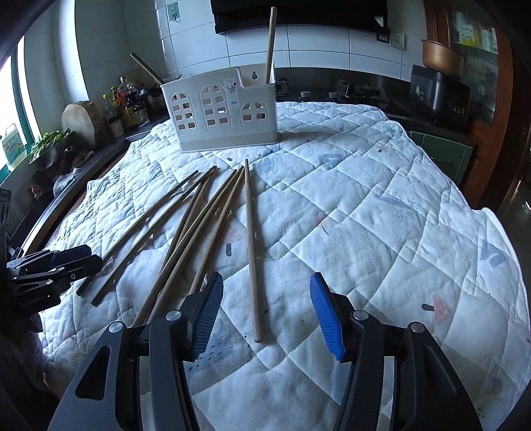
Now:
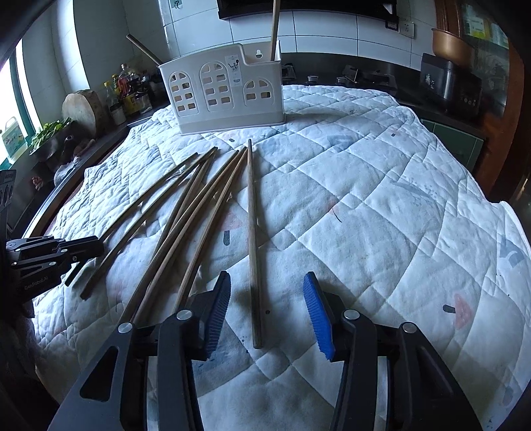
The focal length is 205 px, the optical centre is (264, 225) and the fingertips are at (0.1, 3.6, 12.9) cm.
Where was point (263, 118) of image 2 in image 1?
[258, 137]
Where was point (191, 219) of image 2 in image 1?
[196, 233]
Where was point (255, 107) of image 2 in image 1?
[251, 128]
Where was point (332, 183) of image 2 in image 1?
[321, 199]
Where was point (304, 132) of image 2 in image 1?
[297, 151]
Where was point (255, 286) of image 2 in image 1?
[255, 290]
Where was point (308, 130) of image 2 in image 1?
[300, 149]
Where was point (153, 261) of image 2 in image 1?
[163, 271]
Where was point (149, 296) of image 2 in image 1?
[160, 302]
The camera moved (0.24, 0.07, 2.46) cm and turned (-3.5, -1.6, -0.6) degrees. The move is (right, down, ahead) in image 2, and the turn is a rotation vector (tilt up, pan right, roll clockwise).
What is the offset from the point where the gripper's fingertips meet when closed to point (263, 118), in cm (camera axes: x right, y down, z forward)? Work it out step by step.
In image 1: (258, 137)
Lens distortion: too large to triangulate
Depth ≈ 28.8 cm
Right of the camera ≈ -0.2 cm
Down from the camera ≈ -16.8 cm
From the fingertips = (right, down, depth) − fingertips = (-0.2, -16.8, 28.8) − (0.1, 3.6, 12.9) = (-0.3, -20.4, 15.9) cm
If I closed now, would that point be between the fingertips? no
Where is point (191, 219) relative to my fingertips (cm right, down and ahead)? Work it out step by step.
In image 1: (196, 233)
Lens distortion: too large to triangulate
Depth ≈ 16.8 cm
Right of the camera ≈ -6.3 cm
Down from the camera ≈ -0.5 cm
From the fingertips = (right, down, depth) − fingertips = (-6.3, -0.5, 16.8) − (0.1, 3.6, 12.9) = (-6.4, -4.1, 3.9) cm
If I closed now, would that point be between the fingertips? no
